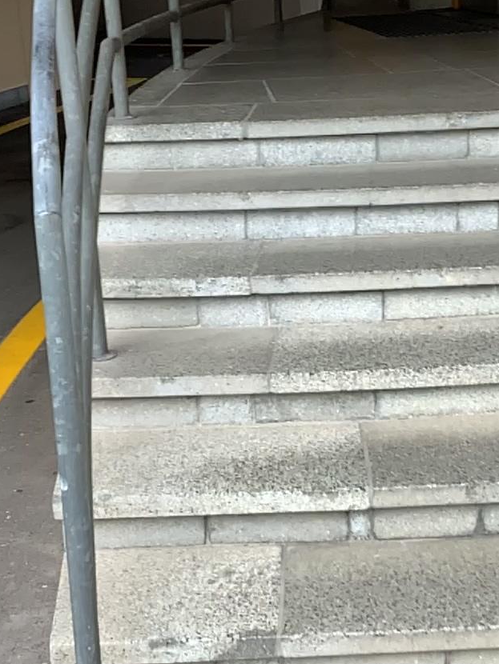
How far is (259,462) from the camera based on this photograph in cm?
277

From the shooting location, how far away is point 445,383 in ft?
9.58

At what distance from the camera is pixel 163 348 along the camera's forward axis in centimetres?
307

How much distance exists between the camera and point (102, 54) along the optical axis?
350 centimetres

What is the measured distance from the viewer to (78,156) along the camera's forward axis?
128 inches

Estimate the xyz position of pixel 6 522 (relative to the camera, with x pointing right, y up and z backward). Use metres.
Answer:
(-0.62, -0.49, -3.34)

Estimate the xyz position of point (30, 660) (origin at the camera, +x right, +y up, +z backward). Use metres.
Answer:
(-0.46, -0.69, -2.76)

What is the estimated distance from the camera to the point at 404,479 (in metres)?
2.70

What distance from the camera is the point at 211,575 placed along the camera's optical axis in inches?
101

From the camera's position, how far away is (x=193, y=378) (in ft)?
9.80

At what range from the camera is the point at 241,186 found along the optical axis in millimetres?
3509
